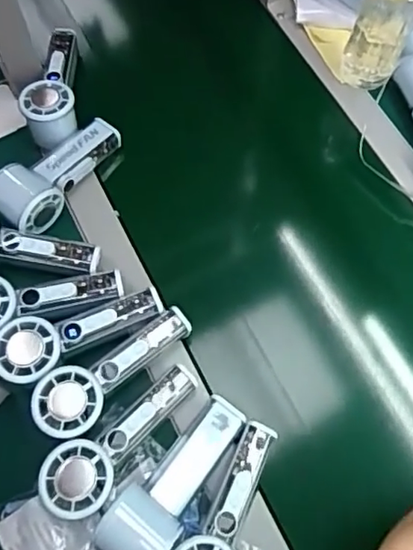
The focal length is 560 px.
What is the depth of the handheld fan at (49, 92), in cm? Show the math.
Edges: (53, 31), (50, 151)
Real size ≈ 13.9 cm
Size in pixels = √((53 - 50)² + (151 - 31)²) = 120 px
Distance from the camera = focal length · real size / size in pixels = 560 · 13.9 / 120 = 64.9 cm
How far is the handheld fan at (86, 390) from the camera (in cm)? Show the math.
Edges: (42, 432), (174, 307)
Real size ≈ 16.7 cm
Size in pixels = √((174 - 42)² + (432 - 307)²) = 182 px
Distance from the camera = focal length · real size / size in pixels = 560 · 16.7 / 182 = 51.4 cm
